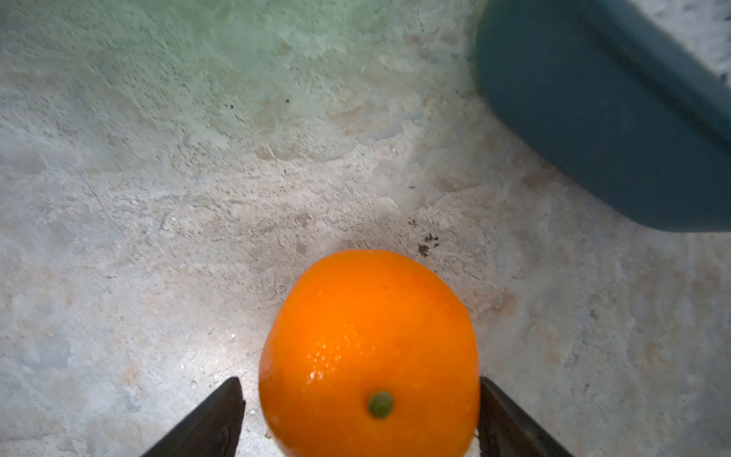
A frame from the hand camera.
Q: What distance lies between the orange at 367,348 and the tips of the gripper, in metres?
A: 0.036 metres.
